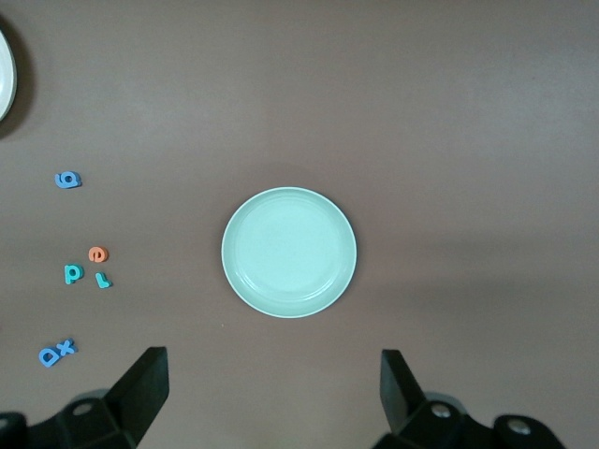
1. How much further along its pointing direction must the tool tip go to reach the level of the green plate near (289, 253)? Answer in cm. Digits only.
38.9
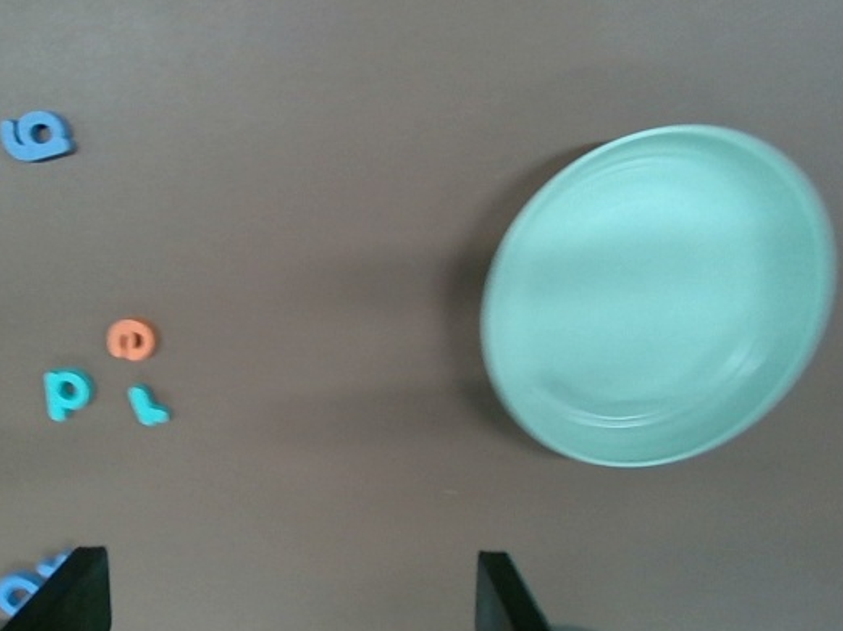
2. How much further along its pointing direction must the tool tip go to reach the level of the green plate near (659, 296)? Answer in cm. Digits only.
21.2
